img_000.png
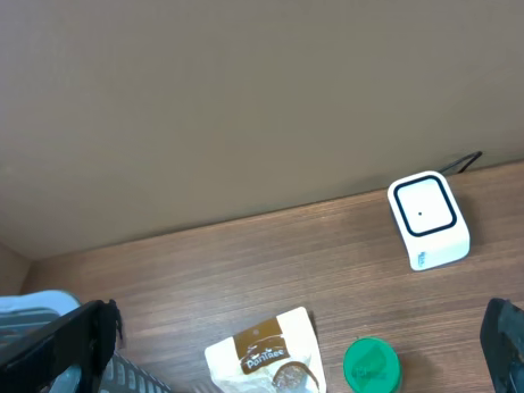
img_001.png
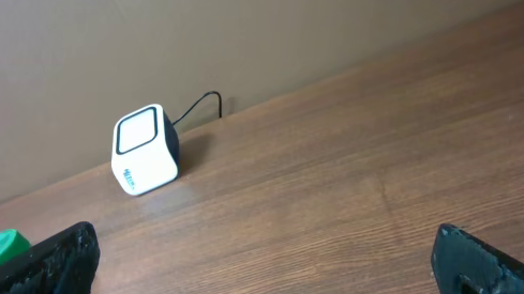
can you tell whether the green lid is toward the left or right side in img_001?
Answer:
left
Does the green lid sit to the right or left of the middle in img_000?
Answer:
right
